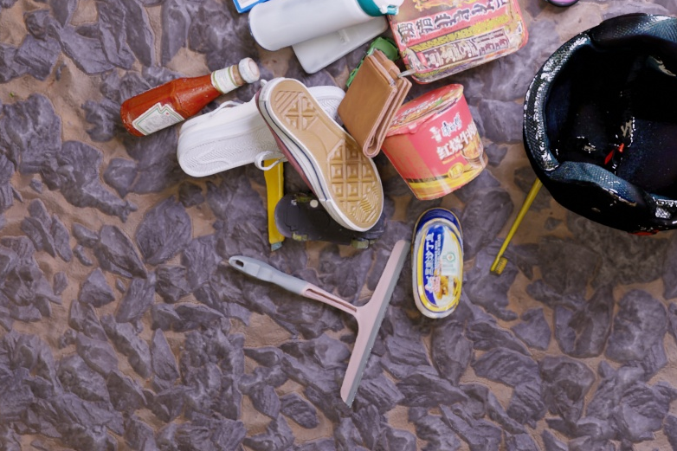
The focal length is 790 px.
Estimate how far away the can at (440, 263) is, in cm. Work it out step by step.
Edges: (437, 208), (437, 318)
True size across the view: about 15.4 cm
Size in the image = 318 - 208 = 110 px
Depth = focal length * true size / size in the image = 790 * 15.4 / 110 = 110.6 cm
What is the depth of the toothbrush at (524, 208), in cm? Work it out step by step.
Edges: (538, 178), (494, 274)
True size across the view: about 14.5 cm
Size in the image = sqrt((538 - 494)^2 + (274 - 178)^2) = 106 px
Depth = focal length * true size / size in the image = 790 * 14.5 / 106 = 108.1 cm
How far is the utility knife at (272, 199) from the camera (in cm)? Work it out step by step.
Edges: (274, 163), (274, 250)
True size across the view: about 12.7 cm
Size in the image = 250 - 163 = 87 px
Depth = focal length * true size / size in the image = 790 * 12.7 / 87 = 115.3 cm
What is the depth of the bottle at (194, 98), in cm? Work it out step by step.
Edges: (122, 123), (258, 67)
True size across the view: about 20.6 cm
Size in the image = sqrt((258 - 122)^2 + (123 - 67)^2) = 147 px
Depth = focal length * true size / size in the image = 790 * 20.6 / 147 = 110.7 cm
